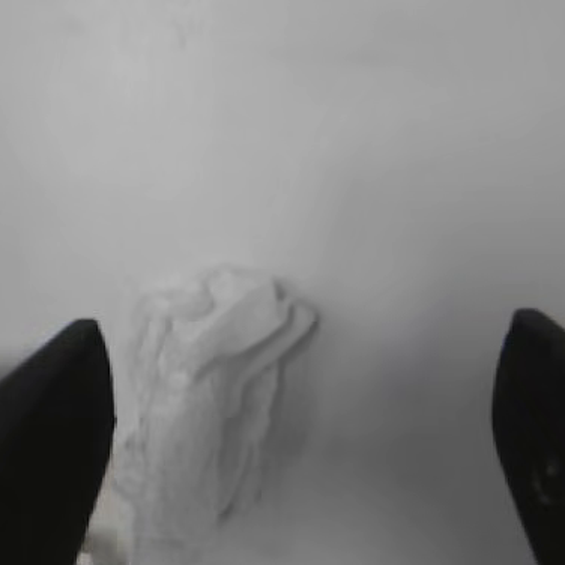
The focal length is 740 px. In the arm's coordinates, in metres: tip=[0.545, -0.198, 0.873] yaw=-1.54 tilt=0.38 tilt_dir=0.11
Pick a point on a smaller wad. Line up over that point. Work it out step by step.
Smaller wad: pixel (206, 415)
Going straight down, the gripper lands at: (309, 306)
Error right in the image ≈ -0.026 m
Error up in the image ≈ -0.025 m
Image right, in the arm's axes = (cos(yaw), sin(yaw)) = (cos(-1.54), sin(-1.54)) = (0.031, -1.000)
Image up, in the arm's axes = (-sin(yaw), cos(yaw)) = (1.000, 0.031)
Move = error right · image right + error up · image up = -0.026 · (0.031, -1.000) + (-0.025) · (1.000, 0.031) = (-0.026, 0.025) m
New position = tip + move = (0.545, -0.198) + (-0.026, 0.025) = (0.519, -0.173) m
Length of the move = √((-0.026)² + 0.025²) = 0.036 m
Lined up to begin with (within 0.02 m)? 0.036 ≥ 0.02, so no
